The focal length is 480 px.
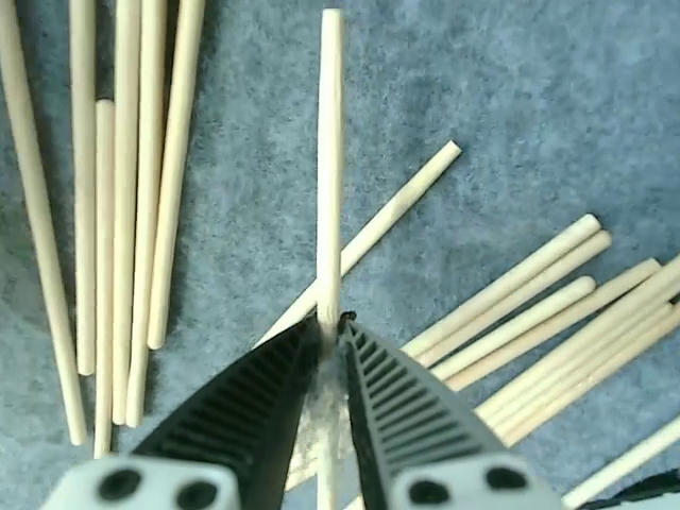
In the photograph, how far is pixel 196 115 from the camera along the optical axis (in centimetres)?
13.3

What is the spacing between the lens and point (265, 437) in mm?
90

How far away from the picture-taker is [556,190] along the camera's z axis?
137 millimetres

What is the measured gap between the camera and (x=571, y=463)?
18.3cm

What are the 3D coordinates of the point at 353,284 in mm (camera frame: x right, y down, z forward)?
(5, 10, 154)

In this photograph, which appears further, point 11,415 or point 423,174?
point 11,415

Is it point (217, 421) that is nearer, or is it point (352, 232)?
point (217, 421)

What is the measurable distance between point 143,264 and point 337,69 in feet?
0.272

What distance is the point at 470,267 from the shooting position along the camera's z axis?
0.490 ft

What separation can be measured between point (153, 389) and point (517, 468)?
5.52 inches

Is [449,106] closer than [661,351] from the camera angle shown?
Yes

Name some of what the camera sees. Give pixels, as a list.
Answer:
- single wooden chopstick (332, 158)

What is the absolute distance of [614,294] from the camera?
0.148 meters

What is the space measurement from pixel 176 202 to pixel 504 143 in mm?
95

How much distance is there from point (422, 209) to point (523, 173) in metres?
0.030

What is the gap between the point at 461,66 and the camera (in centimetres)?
12.4

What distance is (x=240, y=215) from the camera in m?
0.145

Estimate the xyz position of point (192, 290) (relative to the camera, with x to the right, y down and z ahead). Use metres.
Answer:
(-0.048, 0.012, 0.158)
